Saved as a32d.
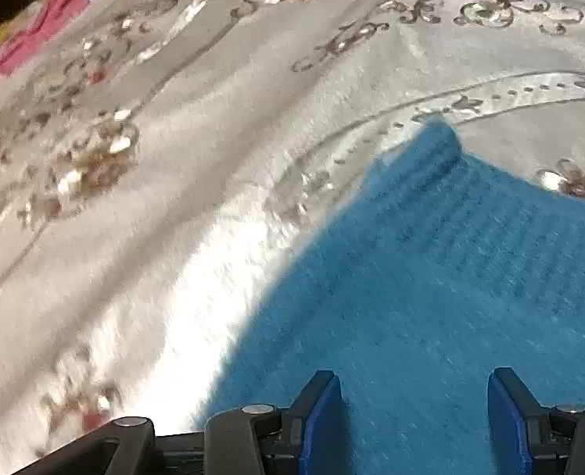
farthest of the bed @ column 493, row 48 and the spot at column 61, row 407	the bed @ column 493, row 48
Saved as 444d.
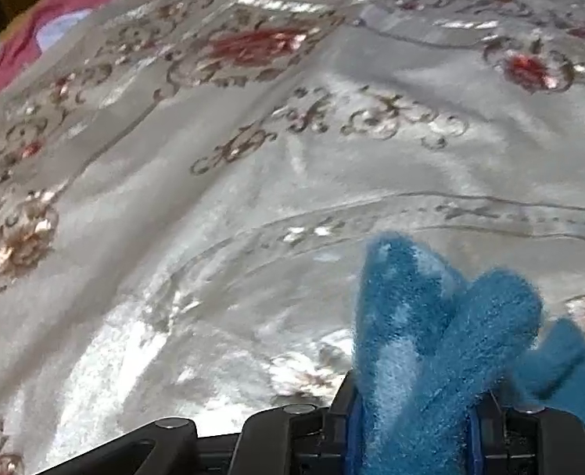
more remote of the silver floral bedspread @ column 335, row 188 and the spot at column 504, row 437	the silver floral bedspread @ column 335, row 188
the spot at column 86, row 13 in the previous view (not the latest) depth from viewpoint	0.566 meters
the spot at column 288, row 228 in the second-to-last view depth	0.281 meters
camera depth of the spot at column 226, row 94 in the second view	0.506 meters
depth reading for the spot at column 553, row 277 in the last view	0.333 meters
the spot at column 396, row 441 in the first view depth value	0.166 meters
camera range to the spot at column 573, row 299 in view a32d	0.187 meters
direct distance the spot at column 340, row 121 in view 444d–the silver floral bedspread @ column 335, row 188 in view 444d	0.070 meters
